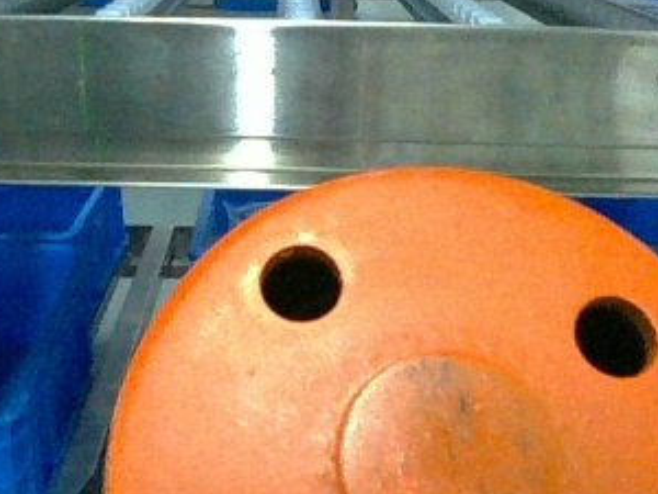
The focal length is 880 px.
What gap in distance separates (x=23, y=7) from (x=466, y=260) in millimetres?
660

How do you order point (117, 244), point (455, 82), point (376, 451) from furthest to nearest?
point (117, 244) > point (455, 82) > point (376, 451)

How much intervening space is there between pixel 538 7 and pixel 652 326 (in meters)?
0.794

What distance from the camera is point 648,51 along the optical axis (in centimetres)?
50.2

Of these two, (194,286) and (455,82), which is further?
(455,82)

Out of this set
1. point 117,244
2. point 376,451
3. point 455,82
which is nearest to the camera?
point 376,451

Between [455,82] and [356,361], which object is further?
[455,82]

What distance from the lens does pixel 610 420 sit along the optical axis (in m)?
0.076

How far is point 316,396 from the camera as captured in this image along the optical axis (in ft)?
0.250

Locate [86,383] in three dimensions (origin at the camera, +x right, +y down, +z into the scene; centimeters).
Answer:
(-31.8, 17.8, 112.9)

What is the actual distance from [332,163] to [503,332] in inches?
17.71

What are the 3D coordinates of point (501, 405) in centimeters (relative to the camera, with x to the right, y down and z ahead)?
(1.5, 1.4, 7.6)

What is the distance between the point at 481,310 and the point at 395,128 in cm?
44.6

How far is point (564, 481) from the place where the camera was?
2.95 inches

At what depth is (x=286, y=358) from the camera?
0.252 ft

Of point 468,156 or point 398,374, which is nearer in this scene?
point 398,374

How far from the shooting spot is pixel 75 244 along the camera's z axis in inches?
46.15

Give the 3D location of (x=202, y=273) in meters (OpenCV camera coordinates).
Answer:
(-0.012, 0.002, 0.081)

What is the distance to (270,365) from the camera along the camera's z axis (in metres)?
0.077

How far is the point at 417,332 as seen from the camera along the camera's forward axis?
77 millimetres

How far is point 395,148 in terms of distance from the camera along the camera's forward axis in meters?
0.521

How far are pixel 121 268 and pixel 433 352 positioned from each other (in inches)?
56.96
